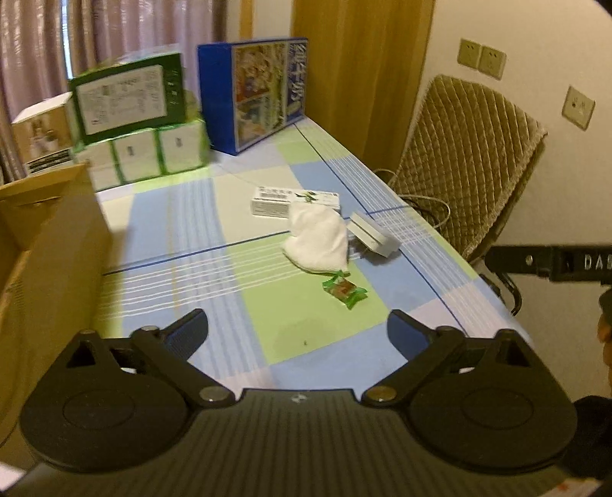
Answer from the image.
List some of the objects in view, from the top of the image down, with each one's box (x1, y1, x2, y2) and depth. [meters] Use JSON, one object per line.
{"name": "blue milk box", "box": [197, 38, 308, 155], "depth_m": 0.497}
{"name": "wall power socket", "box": [457, 39, 481, 69], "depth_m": 0.626}
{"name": "wall power socket", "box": [478, 46, 506, 80], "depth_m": 0.567}
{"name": "green and white box", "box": [70, 52, 186, 145], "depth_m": 0.358}
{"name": "beige quilted chair", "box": [392, 75, 547, 261], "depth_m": 0.699}
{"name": "small white box", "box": [158, 121, 204, 173], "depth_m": 0.464}
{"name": "small white box", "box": [113, 129, 161, 182], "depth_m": 0.441}
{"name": "small white box", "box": [76, 141, 121, 191], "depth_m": 0.427}
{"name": "small white box", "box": [251, 187, 340, 218], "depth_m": 0.404}
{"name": "white cloth", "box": [282, 202, 348, 273], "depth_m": 0.343}
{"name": "small white box", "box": [347, 213, 400, 257], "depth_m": 0.330}
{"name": "green wrapped candy", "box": [322, 271, 367, 310], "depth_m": 0.316}

